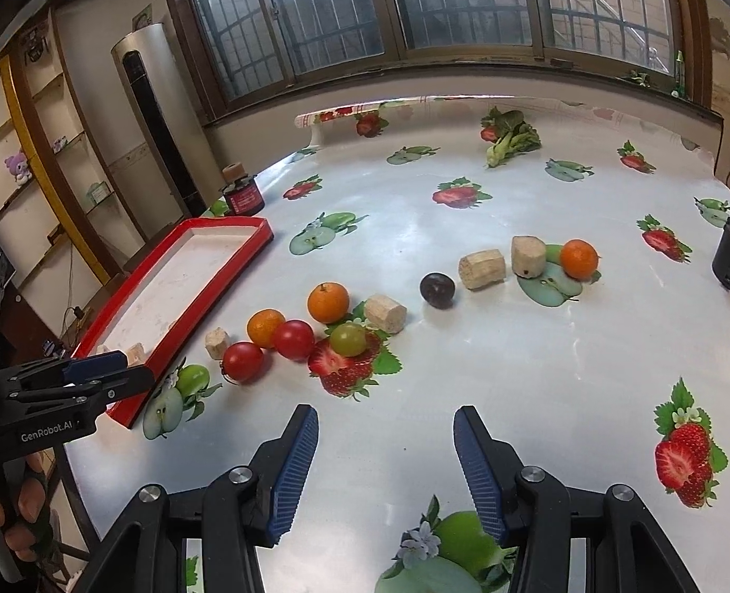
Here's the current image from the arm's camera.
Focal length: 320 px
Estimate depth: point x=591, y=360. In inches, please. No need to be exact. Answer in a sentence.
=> Looking through the camera, point x=591, y=360 is about 7in away.
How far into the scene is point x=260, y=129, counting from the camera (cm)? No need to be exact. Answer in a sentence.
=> The distance from the camera to point x=260, y=129 is 172cm.
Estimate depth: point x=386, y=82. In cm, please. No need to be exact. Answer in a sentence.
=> Point x=386, y=82 lies at roughly 122cm from the camera.
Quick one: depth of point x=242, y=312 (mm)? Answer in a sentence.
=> From where the picture was taken, point x=242, y=312 is about 319mm away.
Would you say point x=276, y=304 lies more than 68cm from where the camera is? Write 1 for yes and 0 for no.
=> 0
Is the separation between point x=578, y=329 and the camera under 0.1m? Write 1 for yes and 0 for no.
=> 0
